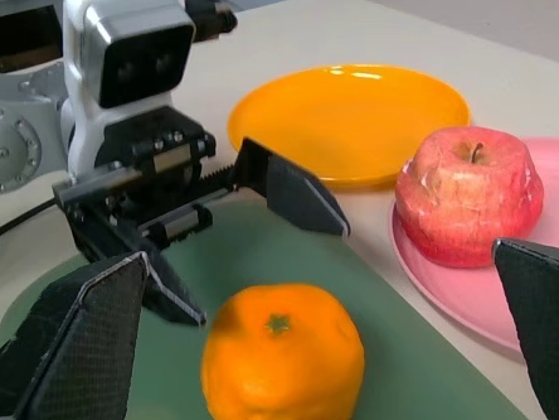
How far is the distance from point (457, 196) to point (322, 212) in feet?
0.258

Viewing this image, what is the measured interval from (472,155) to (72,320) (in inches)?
9.68

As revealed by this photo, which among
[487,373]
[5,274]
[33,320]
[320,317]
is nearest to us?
[33,320]

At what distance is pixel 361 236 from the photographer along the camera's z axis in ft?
1.050

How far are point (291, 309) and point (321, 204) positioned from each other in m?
0.053

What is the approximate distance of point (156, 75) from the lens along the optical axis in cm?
21.4

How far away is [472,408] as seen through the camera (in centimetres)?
21.7

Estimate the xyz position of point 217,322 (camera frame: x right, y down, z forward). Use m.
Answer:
(-0.026, 0.047, 0.206)

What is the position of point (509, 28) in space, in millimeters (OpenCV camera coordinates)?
(272, -214, 599)

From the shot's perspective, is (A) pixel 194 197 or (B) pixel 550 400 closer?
(B) pixel 550 400

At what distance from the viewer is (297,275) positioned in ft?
0.962

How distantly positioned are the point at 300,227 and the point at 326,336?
65mm

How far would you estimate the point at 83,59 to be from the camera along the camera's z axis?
20.0cm

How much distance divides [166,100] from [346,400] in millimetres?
156

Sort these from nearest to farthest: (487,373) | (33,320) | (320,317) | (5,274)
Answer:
1. (33,320)
2. (320,317)
3. (487,373)
4. (5,274)

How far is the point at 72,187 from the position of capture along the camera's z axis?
0.654 ft

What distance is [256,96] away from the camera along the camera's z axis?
1.577 feet

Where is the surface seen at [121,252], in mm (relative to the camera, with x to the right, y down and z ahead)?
(-61, 17, 192)

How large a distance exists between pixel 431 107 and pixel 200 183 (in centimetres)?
26.3

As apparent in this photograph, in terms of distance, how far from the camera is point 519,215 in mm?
270

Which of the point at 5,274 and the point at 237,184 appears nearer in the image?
the point at 237,184

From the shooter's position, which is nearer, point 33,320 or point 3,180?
point 33,320

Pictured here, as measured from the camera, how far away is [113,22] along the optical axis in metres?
0.187
